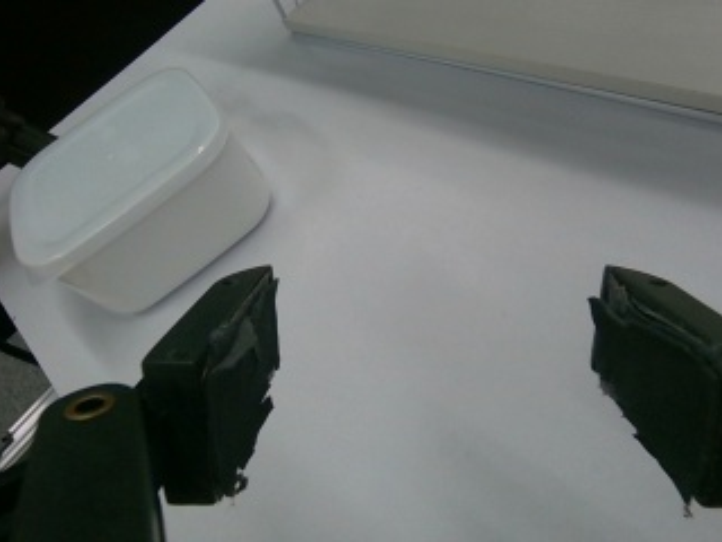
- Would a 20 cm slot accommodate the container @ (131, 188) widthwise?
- Yes.
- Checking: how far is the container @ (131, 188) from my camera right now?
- Around 0.235 m.
